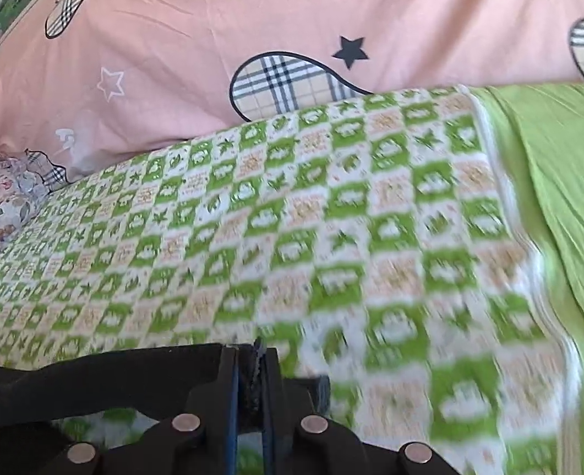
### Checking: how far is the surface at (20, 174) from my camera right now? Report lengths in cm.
63.6

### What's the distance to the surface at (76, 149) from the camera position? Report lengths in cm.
52.4

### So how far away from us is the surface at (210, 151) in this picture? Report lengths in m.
0.435

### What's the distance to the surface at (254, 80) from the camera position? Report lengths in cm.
42.1

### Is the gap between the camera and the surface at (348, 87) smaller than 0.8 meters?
yes

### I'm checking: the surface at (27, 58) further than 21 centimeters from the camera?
yes

